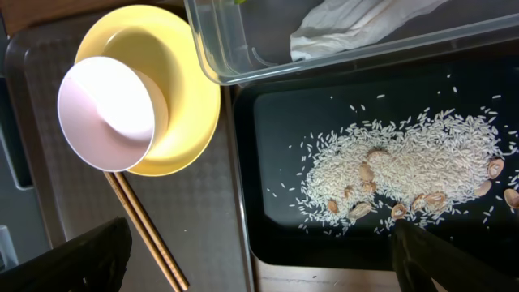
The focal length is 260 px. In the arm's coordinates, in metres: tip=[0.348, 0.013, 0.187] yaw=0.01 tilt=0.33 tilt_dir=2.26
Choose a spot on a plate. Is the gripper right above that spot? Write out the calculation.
Plate: pixel (141, 36)
Going straight down, the gripper lands at: (296, 146)
Error right in the image: about -0.178 m
Error up in the image: about 0.121 m
Image right, in the arm's axes = (cos(yaw), sin(yaw)) = (cos(0.01), sin(0.01)) = (1.000, 0.010)
Image up, in the arm's axes = (-sin(yaw), cos(yaw)) = (-0.010, 1.000)
Move = error right * image right + error up * image up = -0.178 * (1.000, 0.010) + 0.121 * (-0.010, 1.000) = (-0.179, 0.119) m
Target = tip + move = (0.348, 0.013) + (-0.179, 0.119) = (0.169, 0.132) m
Distance to move = sqrt((-0.179)^2 + 0.119^2) = 0.215 m
Lined up (within 0.02 m)? 0.215 >= 0.02, so no
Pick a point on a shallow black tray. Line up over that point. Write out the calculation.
Shallow black tray: pixel (285, 109)
Going straight down, the gripper lands at: (296, 146)
Error right in the image: about -0.012 m
Error up in the image: about 0.039 m
Image right, in the arm's axes = (cos(yaw), sin(yaw)) = (cos(0.01), sin(0.01)) = (1.000, 0.010)
Image up, in the arm's axes = (-sin(yaw), cos(yaw)) = (-0.010, 1.000)
Move = error right * image right + error up * image up = -0.012 * (1.000, 0.010) + 0.039 * (-0.010, 1.000) = (-0.012, 0.039) m
Target = tip + move = (0.348, 0.013) + (-0.012, 0.039) = (0.336, 0.052) m
Distance to move = sqrt((-0.012)^2 + 0.039^2) = 0.041 m
Lined up already (within 0.02 m)? 0.041 >= 0.02, so no
